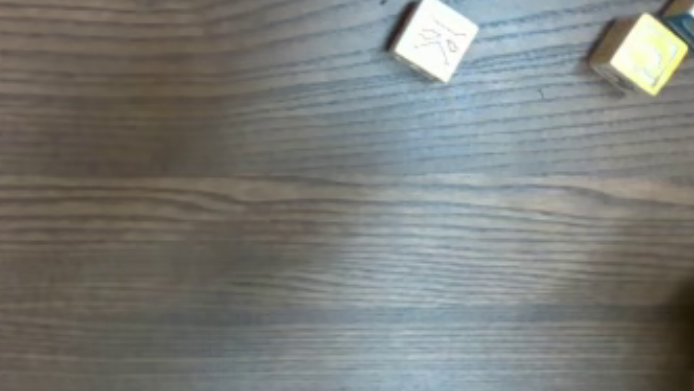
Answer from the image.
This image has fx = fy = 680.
Operator: If you were moving the yellow wooden cube at pixel [638, 55] instead, would you move it right or left, as the camera sees it, to put it dead centre?
Robot: left
Operator: Would the yellow wooden cube at pixel [638, 55] have to shift left in the image to move horizontally toward the pale cream wooden cube at pixel [437, 34]?
Robot: yes
